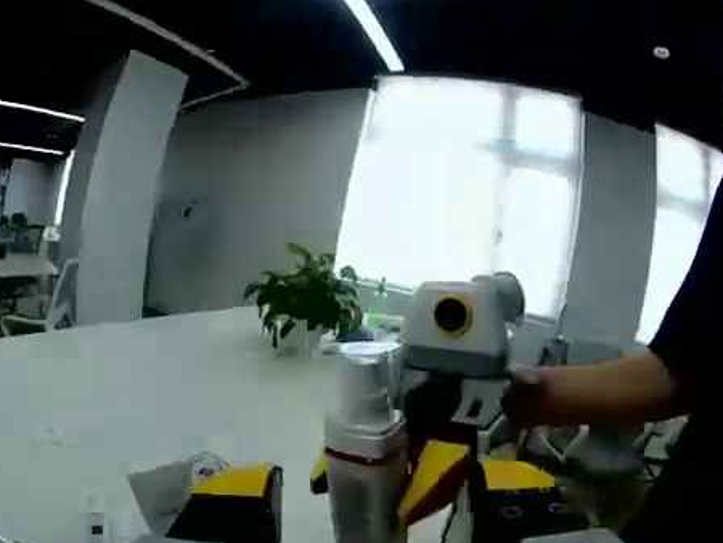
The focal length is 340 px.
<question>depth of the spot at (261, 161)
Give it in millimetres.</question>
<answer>2942 mm</answer>
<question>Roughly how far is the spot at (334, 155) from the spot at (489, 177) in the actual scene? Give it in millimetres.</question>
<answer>1247 mm</answer>
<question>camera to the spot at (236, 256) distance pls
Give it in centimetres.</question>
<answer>297.6 cm</answer>
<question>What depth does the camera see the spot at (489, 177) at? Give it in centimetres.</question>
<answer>230.4 cm</answer>
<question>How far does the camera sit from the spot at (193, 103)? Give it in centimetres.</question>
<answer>329.2 cm</answer>
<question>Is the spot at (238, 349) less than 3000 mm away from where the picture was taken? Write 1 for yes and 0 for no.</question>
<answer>1</answer>
